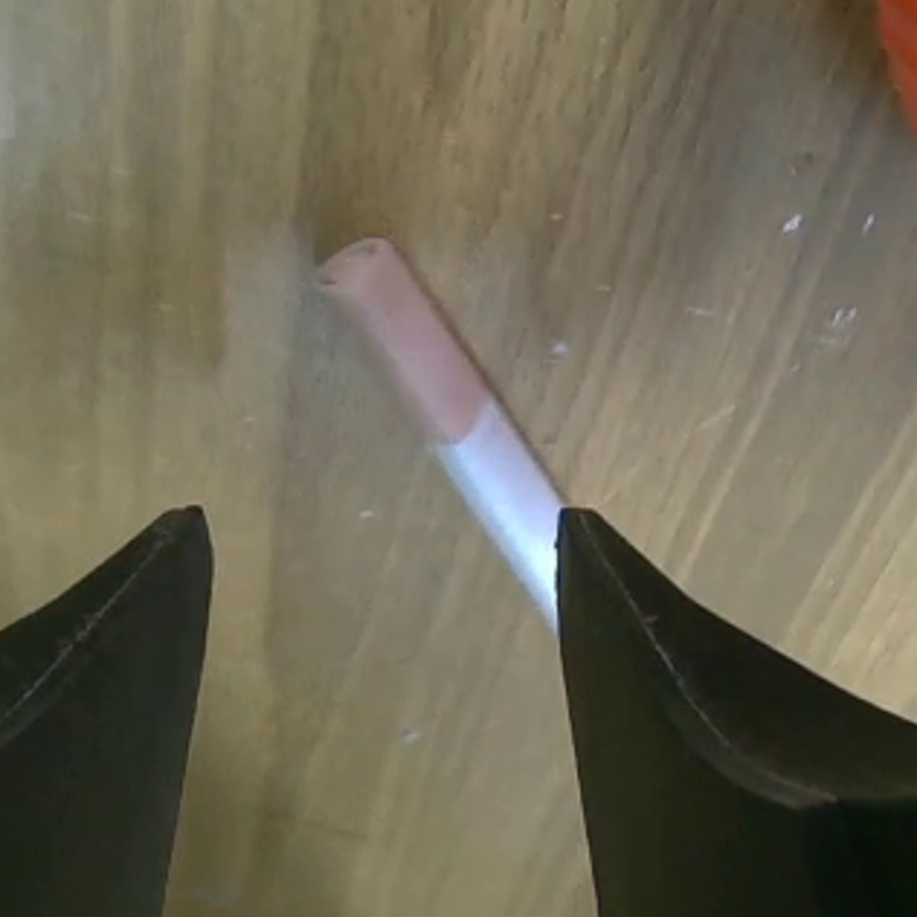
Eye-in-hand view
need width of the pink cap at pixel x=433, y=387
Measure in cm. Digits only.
1.1

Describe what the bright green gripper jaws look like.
The jaws are black, not green.

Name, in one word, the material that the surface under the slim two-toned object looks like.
Wood

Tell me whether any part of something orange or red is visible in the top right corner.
Yes, at the edge.

